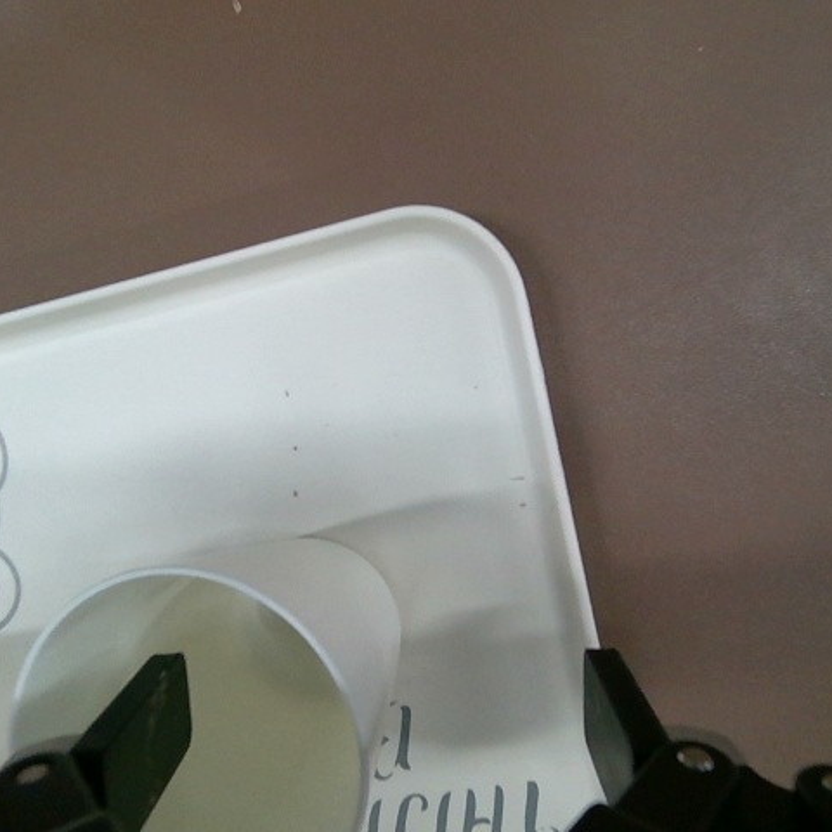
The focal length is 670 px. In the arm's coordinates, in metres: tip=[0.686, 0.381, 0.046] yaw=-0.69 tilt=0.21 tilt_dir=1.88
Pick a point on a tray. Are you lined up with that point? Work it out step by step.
Tray: at (331, 382)
Spot straight below the gripper: (386, 662)
Error right in the picture ≈ -0.027 m
Error up in the picture ≈ 0.071 m
Picture right, in the arm's axes = (cos(yaw), sin(yaw)) = (cos(-0.69), sin(-0.69)) = (0.771, -0.637)
Picture up, in the arm's axes = (-sin(yaw), cos(yaw)) = (0.637, 0.771)
Move = error right * picture right + error up * picture up = -0.027 * (0.771, -0.637) + 0.071 * (0.637, 0.771) = (0.024, 0.072) m
Target = tip + move = (0.686, 0.381) + (0.024, 0.072) = (0.710, 0.453) m
Distance to move = sqrt(0.024^2 + 0.072^2) = 0.076 m
Lined up (within 0.02 m)? 0.076 >= 0.02, so no
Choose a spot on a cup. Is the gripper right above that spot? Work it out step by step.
Cup: at (281, 701)
Spot straight below the gripper: (386, 662)
Error right in the picture ≈ -0.042 m
Error up in the picture ≈ -0.028 m
Picture right, in the arm's axes = (cos(yaw), sin(yaw)) = (cos(-0.69), sin(-0.69)) = (0.771, -0.637)
Picture up, in the arm's axes = (-sin(yaw), cos(yaw)) = (0.637, 0.771)
Move = error right * picture right + error up * picture up = -0.042 * (0.771, -0.637) + (-0.028) * (0.637, 0.771) = (-0.050, 0.005) m
Target = tip + move = (0.686, 0.381) + (-0.050, 0.005) = (0.636, 0.386) m
Distance to move = sqrt((-0.050)^2 + 0.005^2) = 0.050 m
Lined up (within 0.02 m)? 0.050 >= 0.02, so no
